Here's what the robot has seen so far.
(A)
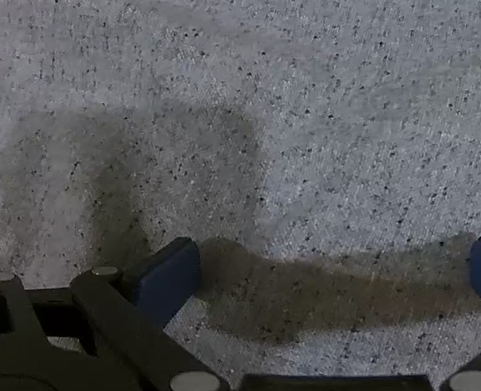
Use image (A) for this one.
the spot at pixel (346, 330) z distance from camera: 15 centimeters.
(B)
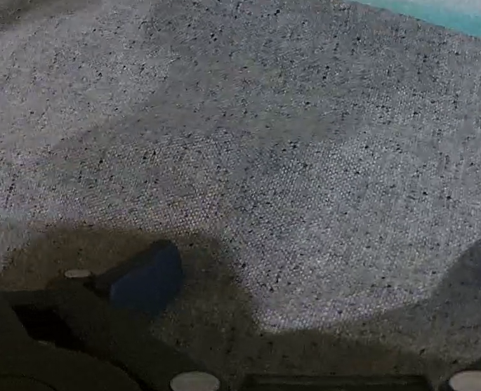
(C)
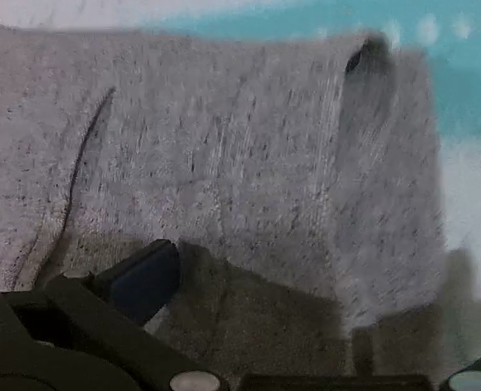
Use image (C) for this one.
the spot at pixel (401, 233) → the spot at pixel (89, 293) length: 10 centimeters.
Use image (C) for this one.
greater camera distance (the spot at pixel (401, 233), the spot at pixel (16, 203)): The spot at pixel (16, 203).
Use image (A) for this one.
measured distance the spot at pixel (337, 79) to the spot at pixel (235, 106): 4 centimeters.
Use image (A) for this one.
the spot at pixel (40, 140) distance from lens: 19 centimeters.
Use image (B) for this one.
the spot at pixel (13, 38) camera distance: 21 centimeters.
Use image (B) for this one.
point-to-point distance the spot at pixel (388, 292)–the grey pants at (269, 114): 7 centimeters.
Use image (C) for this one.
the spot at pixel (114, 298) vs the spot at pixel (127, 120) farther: The spot at pixel (127, 120).
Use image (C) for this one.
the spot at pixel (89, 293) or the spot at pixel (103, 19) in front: The spot at pixel (89, 293).
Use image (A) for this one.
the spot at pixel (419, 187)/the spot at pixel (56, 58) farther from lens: The spot at pixel (56, 58).
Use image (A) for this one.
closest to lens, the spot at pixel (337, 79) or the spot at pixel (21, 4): The spot at pixel (337, 79).
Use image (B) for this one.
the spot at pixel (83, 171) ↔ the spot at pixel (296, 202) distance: 8 centimeters.
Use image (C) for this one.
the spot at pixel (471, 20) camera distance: 20 centimeters.
